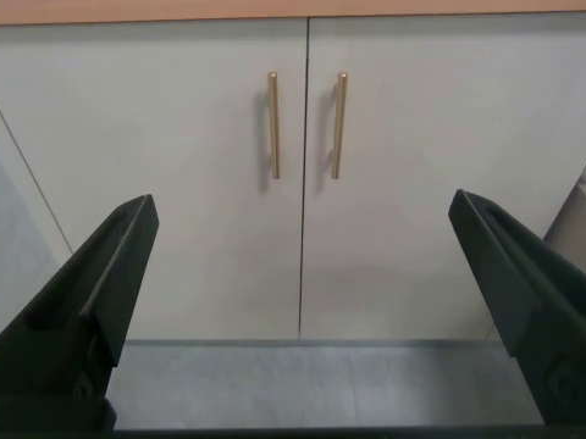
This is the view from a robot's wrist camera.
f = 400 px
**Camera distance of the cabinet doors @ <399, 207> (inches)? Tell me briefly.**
The cabinet doors @ <399, 207> sits 23.8 inches from the camera.

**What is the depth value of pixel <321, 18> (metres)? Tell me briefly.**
The range from the camera to pixel <321, 18> is 0.410 metres.

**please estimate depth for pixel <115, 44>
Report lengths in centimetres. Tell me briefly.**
From the lens, pixel <115, 44> is about 42.0 centimetres away.

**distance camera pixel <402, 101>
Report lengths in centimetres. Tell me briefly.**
Pixel <402, 101> has a depth from the camera of 48.1 centimetres.

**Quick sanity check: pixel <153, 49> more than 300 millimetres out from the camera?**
Yep.

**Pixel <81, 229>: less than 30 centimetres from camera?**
Nope.

